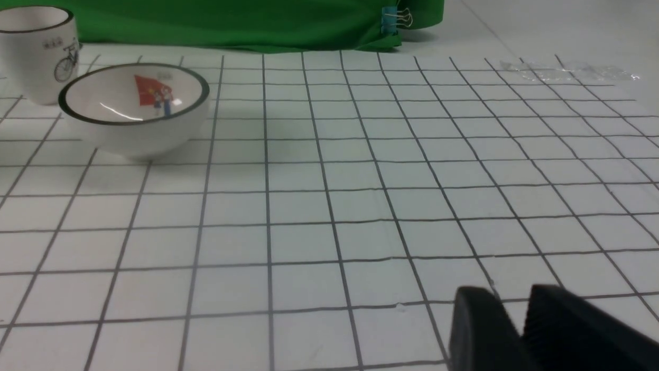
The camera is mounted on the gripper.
1. I need to know: is the point at <285, 218> over 7.9 inches from the camera?
A: No
B: Yes
B
2. I need to know which is nearer the camera, the point at <274, 55> or the point at <529, 293>.
A: the point at <529, 293>
B: the point at <274, 55>
A
3. Am I right that the point at <557, 74> is closer to the camera than the point at <300, 234>, or not?
A: No
B: Yes
A
4. How much is the distance from the point at <529, 293> to the point at <50, 324>?
A: 11.4 inches
B: 6.6 inches
C: 34.1 inches
D: 19.7 inches
A
5. What depth would a depth sensor at the camera report for the point at <50, 324>?
A: 37.8 inches
B: 5.7 inches
C: 10.7 inches
D: 20.1 inches
C
